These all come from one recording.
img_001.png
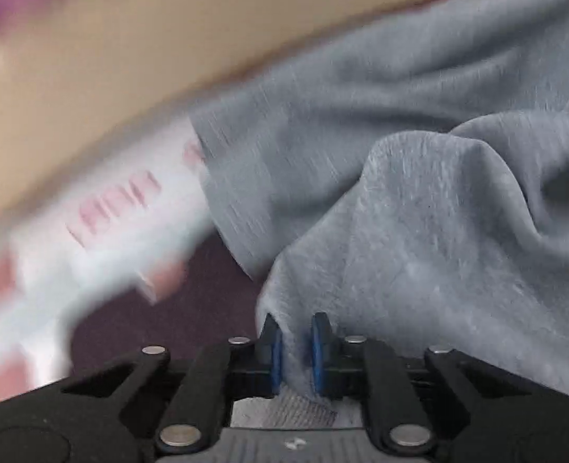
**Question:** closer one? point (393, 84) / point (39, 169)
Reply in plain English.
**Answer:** Should be point (393, 84).

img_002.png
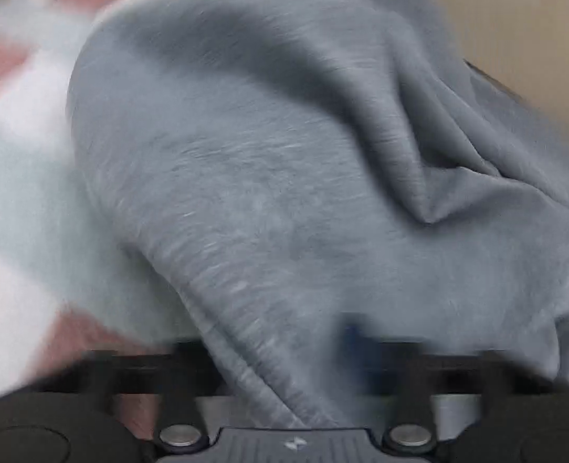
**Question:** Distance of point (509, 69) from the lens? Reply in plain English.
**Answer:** 0.390 m, roughly.

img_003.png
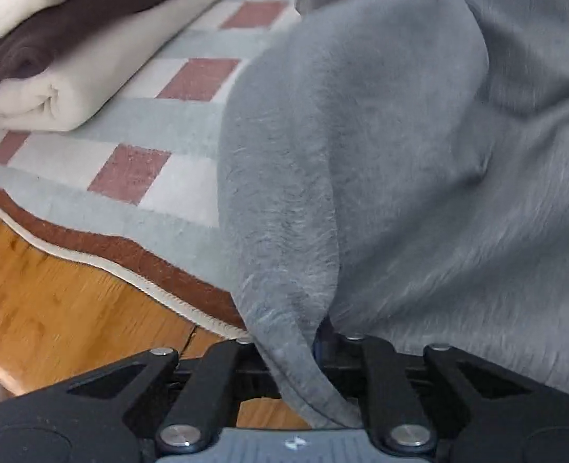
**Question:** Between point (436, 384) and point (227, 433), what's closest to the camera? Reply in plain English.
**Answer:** Point (227, 433) is nearer.

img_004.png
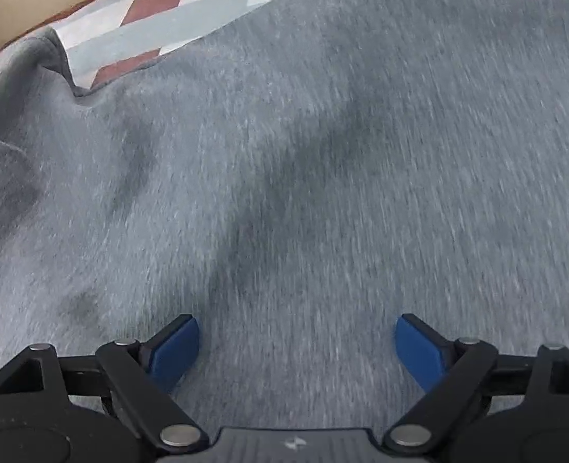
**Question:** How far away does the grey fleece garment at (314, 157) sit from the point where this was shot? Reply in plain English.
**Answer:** 0.175 m from the camera.

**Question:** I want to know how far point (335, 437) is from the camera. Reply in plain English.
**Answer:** It's roughly 0.061 m from the lens.

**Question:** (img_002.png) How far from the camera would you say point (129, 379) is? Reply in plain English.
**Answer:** 0.084 m, roughly.

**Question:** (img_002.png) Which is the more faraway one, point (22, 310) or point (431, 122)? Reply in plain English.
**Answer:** My answer is point (431, 122).

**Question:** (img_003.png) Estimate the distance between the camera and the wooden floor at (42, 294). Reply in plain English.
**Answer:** About 0.273 m.

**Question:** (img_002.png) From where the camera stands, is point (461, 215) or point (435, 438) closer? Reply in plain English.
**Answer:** Closer: point (435, 438)

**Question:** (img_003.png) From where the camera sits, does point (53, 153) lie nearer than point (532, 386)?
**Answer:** No

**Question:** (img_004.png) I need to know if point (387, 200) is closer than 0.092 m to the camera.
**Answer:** No

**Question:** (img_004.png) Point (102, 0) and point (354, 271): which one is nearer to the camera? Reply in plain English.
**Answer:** Pretty sure it's point (354, 271).

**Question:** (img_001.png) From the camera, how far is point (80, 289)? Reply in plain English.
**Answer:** Estimated at 0.292 m.

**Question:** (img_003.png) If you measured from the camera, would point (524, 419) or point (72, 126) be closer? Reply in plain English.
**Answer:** Point (524, 419), it seems.

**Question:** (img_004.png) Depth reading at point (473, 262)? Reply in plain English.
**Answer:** Around 0.145 m.

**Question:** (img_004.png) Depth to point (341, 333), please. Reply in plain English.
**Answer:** Looks like 0.146 m.

